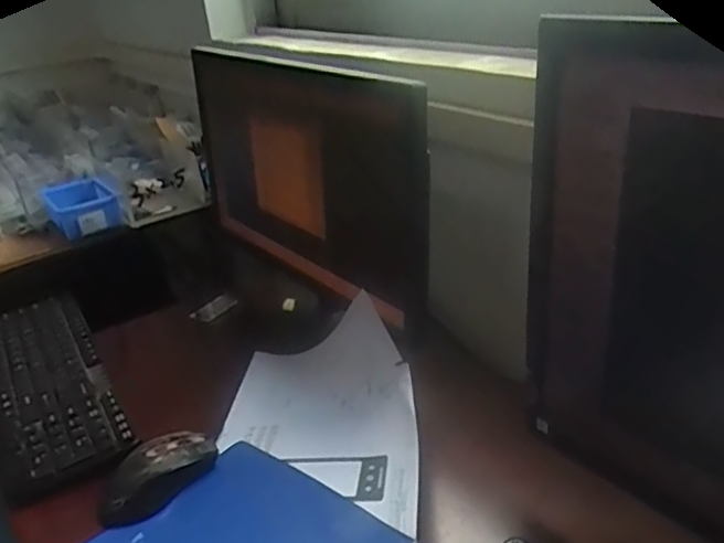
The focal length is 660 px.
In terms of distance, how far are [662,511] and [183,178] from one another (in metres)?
0.80

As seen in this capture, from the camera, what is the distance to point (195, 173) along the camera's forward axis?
1054mm

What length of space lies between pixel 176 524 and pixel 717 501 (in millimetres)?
441

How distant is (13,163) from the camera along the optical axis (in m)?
1.24

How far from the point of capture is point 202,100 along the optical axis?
2.836 feet

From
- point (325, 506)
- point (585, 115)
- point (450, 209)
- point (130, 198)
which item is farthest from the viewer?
point (130, 198)

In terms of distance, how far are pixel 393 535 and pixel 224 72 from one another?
22.18 inches

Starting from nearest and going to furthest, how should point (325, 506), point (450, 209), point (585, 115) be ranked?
point (585, 115) → point (325, 506) → point (450, 209)

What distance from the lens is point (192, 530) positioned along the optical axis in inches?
23.03

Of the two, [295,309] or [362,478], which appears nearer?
[362,478]

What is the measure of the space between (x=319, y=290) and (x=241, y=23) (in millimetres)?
566

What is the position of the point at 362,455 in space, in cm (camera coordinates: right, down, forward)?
(0.1, 17.2, 62.1)

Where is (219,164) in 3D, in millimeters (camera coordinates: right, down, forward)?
(-197, -147, 912)

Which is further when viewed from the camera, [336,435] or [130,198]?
[130,198]

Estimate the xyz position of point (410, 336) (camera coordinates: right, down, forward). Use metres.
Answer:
(0.050, 0.067, 0.685)

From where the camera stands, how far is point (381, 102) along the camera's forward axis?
609 millimetres

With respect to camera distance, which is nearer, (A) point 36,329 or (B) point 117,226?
(A) point 36,329

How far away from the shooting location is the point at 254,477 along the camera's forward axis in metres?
0.61

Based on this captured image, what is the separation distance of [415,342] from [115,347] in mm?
495

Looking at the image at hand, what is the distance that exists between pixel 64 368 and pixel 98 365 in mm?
37

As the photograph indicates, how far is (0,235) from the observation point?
3.208 ft

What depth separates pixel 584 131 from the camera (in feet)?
1.37

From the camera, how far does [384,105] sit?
0.61 metres
